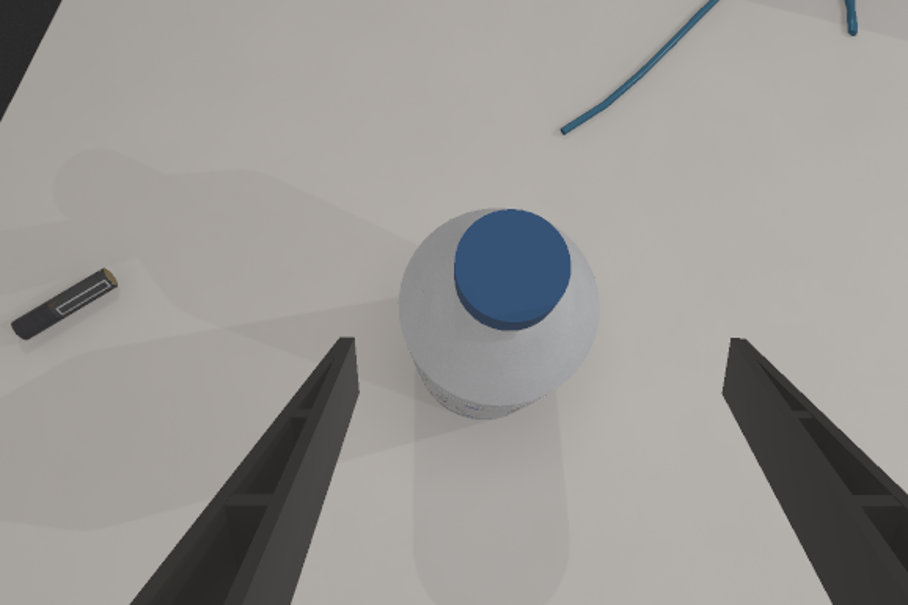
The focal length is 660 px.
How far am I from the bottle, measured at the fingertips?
Approx. 0.029 meters
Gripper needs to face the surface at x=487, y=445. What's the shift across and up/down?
Left by 0.015 meters / down by 0.120 meters
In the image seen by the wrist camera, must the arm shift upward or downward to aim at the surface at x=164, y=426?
Down
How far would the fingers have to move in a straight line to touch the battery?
Approx. 0.257 meters
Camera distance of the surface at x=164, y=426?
Approx. 0.296 meters
